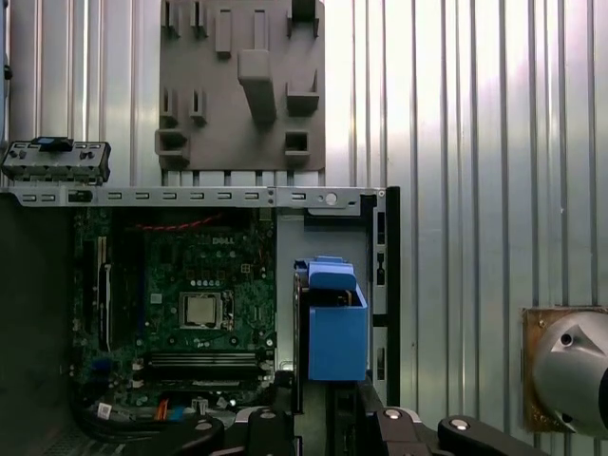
<question>closest to cam between the blue carrier seen at (335, 322) and the point at (371, 278)? Answer in JSON.</question>
<answer>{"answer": "blue carrier seen at (335, 322)"}</answer>
<question>From the viewpoint of this shot, is the point at (276, 47) under 70cm away? Answer in JSON.</question>
<answer>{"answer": true}</answer>
<question>Along the viewing direction, how far away is the point at (140, 152)? In centimetres, please. Answer in JSON.</question>
<answer>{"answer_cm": 47.2}</answer>
<question>i need the depth for the point at (50, 178)
In centimetres, please. Answer in JSON.</question>
<answer>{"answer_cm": 34.5}</answer>
